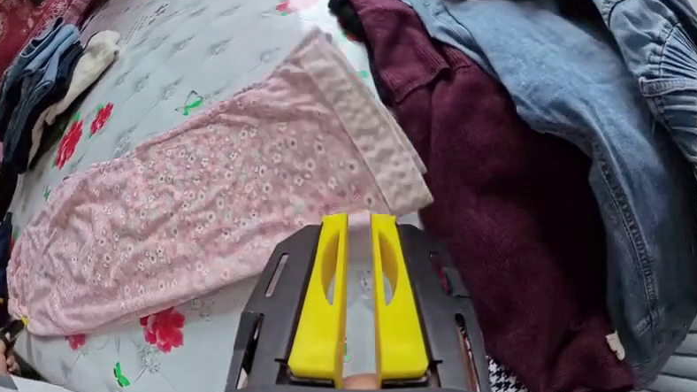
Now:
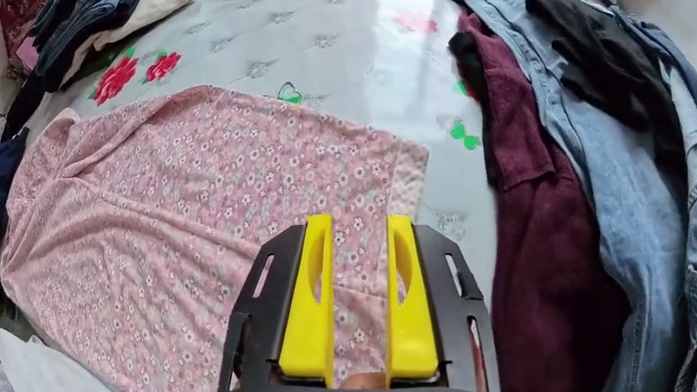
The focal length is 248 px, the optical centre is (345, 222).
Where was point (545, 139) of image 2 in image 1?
[435, 46]
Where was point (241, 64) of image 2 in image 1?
[157, 92]
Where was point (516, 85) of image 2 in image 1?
[391, 12]
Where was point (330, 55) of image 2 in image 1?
[224, 57]
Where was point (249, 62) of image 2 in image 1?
[162, 88]
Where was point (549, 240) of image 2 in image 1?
[460, 129]
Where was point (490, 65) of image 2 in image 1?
[362, 6]
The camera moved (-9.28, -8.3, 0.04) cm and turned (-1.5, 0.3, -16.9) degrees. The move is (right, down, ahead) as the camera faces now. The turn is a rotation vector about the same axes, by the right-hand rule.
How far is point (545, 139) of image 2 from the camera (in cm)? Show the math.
In image 1: (435, 46)
Lens distortion: too large to triangulate
Estimated depth ~ 27.1 cm
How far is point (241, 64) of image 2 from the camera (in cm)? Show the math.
In image 1: (157, 92)
Lens distortion: too large to triangulate
Estimated depth ~ 33.0 cm
